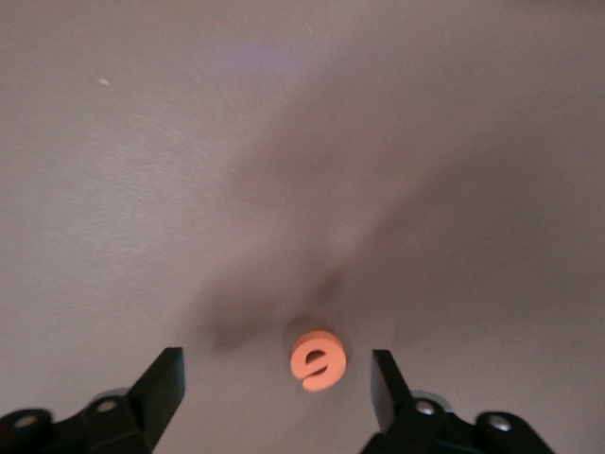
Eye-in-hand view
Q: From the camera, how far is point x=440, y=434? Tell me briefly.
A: Close to 9.9 centimeters.
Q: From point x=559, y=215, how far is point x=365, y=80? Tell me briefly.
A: Looks like 10.7 centimeters.
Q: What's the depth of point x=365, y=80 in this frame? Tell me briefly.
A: About 15.3 centimeters from the camera.
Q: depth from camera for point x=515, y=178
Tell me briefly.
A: 16.2 centimeters from the camera.
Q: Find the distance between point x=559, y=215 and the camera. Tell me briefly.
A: Looks like 16.5 centimeters.
